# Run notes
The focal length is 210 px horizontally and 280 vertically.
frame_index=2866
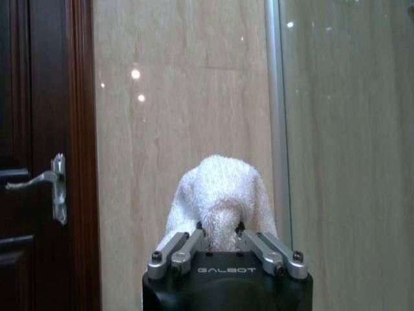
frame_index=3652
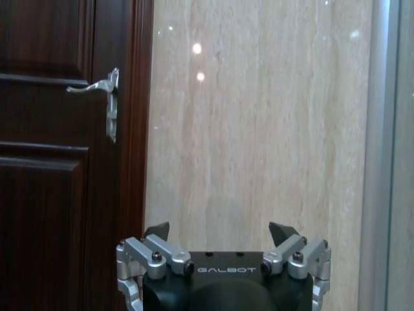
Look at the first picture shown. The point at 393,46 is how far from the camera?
Looking through the camera, the point at 393,46 is about 31.9 inches away.
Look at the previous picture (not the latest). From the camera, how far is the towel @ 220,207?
The towel @ 220,207 appears at a camera distance of 6.8 inches.
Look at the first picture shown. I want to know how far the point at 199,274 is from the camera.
The camera is separated from the point at 199,274 by 4.8 inches.
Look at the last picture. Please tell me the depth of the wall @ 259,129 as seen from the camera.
The wall @ 259,129 lies at roughly 18.6 inches from the camera.
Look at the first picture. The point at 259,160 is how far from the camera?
The range from the camera to the point at 259,160 is 25.4 inches.
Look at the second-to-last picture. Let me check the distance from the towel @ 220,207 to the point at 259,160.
As the crow flies, the towel @ 220,207 to the point at 259,160 is 19.5 inches.
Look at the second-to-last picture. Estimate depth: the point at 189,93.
The distance from the camera to the point at 189,93 is 23.5 inches.
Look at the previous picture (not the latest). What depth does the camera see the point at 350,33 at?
The point at 350,33 has a depth from the camera of 28.3 inches.
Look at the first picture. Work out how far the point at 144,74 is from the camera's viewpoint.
The distance from the camera to the point at 144,74 comes out to 22.3 inches.
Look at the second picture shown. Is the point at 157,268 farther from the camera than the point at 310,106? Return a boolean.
False
